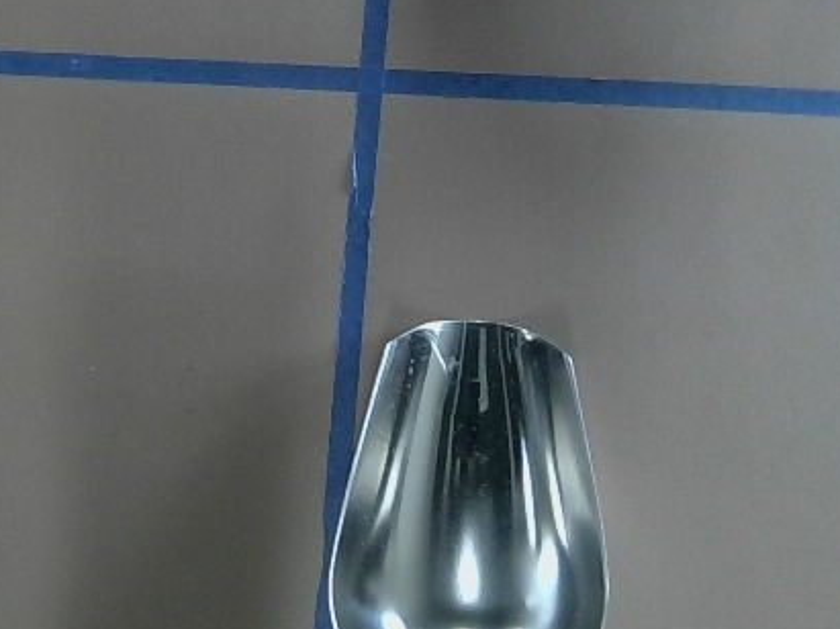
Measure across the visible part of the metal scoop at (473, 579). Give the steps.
Actual size ≈ 10.2 cm
Opposite edges: (330, 579), (605, 579)
Size in the image = 605 - 330 = 275 px
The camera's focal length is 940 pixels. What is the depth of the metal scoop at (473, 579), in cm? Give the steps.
Depth = focal length · actual size / size in the image = 940 · 10.2 / 275 = 34.9 cm
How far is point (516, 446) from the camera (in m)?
0.354
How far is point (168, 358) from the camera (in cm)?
38.4
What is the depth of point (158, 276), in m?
0.385
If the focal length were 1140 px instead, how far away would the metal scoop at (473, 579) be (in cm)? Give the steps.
Depth = focal length · actual size / size in the image = 1140 · 10.2 / 275 = 42.3 cm
